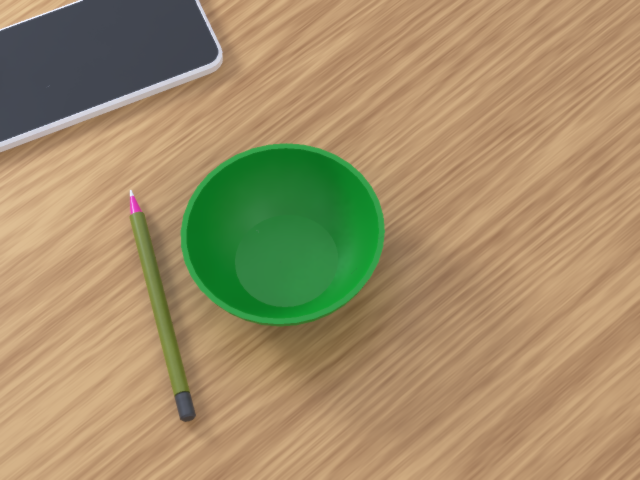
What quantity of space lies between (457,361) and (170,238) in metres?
0.169

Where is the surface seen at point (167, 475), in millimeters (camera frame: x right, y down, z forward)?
(-76, 118, 860)

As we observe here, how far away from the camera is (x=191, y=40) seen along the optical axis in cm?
97.3

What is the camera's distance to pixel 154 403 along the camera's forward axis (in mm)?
879

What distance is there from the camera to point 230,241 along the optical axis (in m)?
0.912

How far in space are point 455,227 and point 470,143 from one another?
53mm

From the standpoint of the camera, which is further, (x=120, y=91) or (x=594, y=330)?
(x=120, y=91)

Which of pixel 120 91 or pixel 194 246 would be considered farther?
pixel 120 91

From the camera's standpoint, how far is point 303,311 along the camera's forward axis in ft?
2.914

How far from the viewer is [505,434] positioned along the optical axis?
86.2 centimetres

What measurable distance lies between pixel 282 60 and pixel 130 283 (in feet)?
0.526

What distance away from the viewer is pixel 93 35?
977 millimetres

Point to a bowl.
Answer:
[282, 234]

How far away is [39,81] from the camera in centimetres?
96.4

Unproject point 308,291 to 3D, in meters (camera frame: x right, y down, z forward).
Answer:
(-0.006, 0.027, 0.900)

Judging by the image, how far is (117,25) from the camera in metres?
0.980

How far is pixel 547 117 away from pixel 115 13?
0.254m
